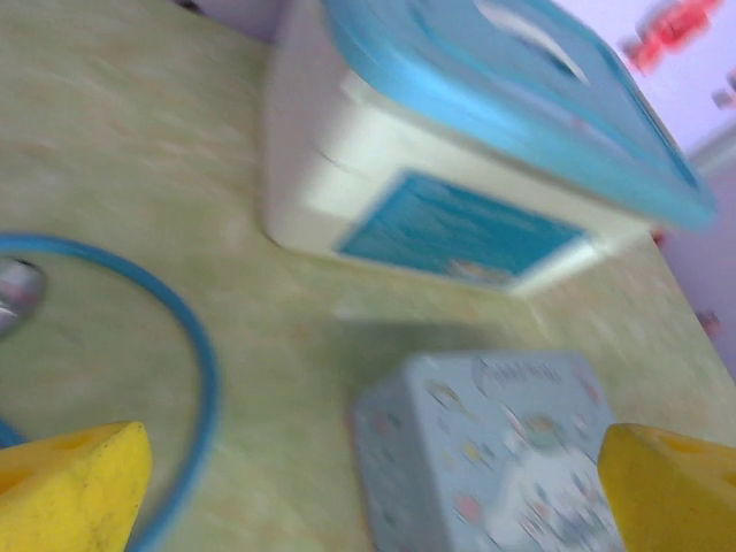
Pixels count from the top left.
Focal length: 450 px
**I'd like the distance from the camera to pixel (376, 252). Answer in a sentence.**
I'd say 0.348 m.

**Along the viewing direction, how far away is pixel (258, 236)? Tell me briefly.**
Depth: 0.333 m.

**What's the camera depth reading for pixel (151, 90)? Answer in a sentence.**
The depth is 0.352 m.

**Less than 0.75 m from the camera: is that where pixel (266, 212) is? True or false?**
True.

